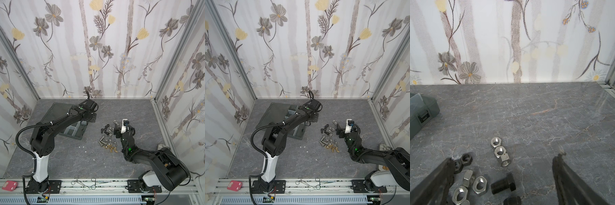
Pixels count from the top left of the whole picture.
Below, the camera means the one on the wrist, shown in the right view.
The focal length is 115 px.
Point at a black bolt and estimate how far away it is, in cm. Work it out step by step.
Position in the image: (503, 185)
Edge pixels: (490, 186), (514, 181)
Size in the image = √((514 − 490)² + (186 − 181)²) = 25 px
Actual size ≈ 4.2 cm
Distance = focal length × actual size ÷ size in the image = 115 × 4.2 ÷ 25 = 19.3 cm
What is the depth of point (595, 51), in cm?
44.0
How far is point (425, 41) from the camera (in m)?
0.460
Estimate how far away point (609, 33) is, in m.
0.409
